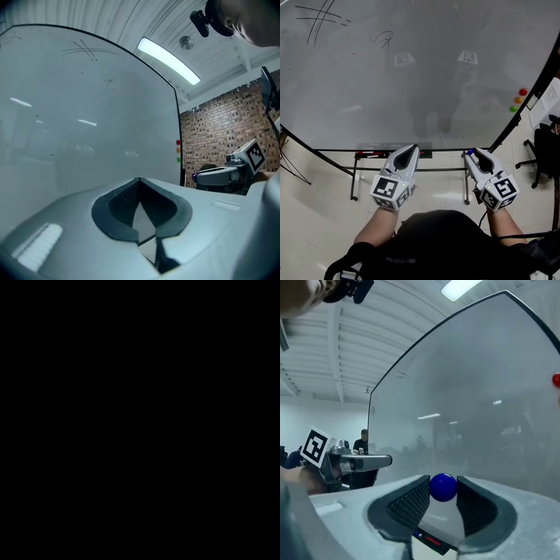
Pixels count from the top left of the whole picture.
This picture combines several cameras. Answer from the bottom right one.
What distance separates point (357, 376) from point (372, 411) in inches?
91.84

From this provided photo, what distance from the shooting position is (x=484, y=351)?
0.690 ft

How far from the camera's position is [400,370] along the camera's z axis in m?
0.564

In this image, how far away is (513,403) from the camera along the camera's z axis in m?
0.151

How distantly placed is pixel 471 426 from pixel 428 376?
0.819 feet

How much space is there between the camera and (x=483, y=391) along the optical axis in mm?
205

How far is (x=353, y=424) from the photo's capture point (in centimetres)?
341.1

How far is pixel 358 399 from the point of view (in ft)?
11.973

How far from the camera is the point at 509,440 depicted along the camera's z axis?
5.92 inches

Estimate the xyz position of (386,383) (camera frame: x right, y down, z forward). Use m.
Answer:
(-0.232, -0.244, 0.696)

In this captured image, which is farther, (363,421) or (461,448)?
(363,421)

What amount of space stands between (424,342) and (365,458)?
507mm

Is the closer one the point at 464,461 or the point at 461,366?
the point at 464,461

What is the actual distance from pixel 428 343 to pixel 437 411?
333mm

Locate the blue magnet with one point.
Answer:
[443, 487]

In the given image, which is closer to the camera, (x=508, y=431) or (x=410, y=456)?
(x=508, y=431)

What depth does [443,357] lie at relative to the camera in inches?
12.58

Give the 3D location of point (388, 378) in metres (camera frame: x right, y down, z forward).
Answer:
(-0.217, -0.274, 0.684)
